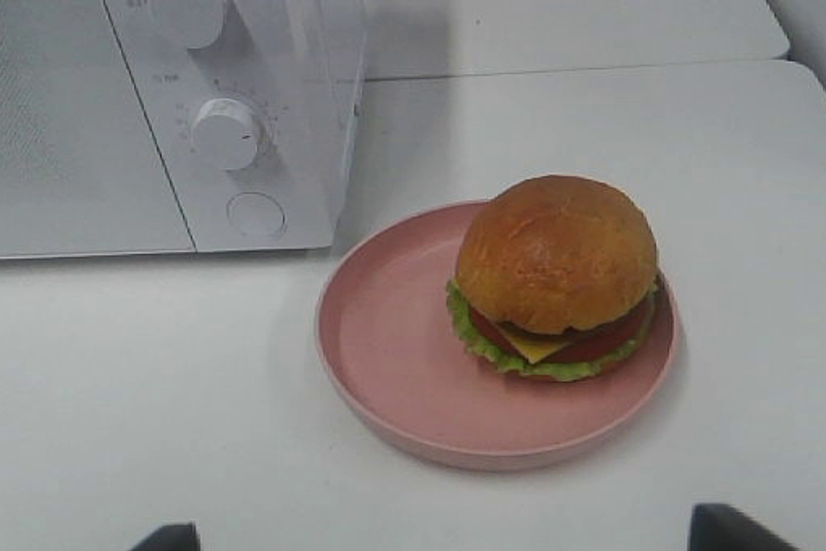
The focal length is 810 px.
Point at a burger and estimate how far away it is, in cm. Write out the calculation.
Pixel: (553, 283)
Edges: (451, 278), (655, 278)
Span in the image = 655 - 451 = 204 px
Actual span: about 10.5 cm
Distance = focal length * actual span / span in the image = 810 * 10.5 / 204 = 41.7 cm
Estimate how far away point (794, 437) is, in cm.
42.8
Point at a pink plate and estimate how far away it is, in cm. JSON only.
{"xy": [435, 399], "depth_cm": 44.9}
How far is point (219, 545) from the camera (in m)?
0.404
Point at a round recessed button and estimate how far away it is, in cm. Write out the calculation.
Pixel: (256, 214)
Edges: (228, 214), (283, 214)
Span in the image = 283 - 228 = 55 px
Actual span: about 3.4 cm
Distance = focal length * actual span / span in the image = 810 * 3.4 / 55 = 50.1 cm
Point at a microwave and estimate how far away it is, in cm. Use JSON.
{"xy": [89, 128], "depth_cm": 46.5}
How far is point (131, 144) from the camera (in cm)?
47.1
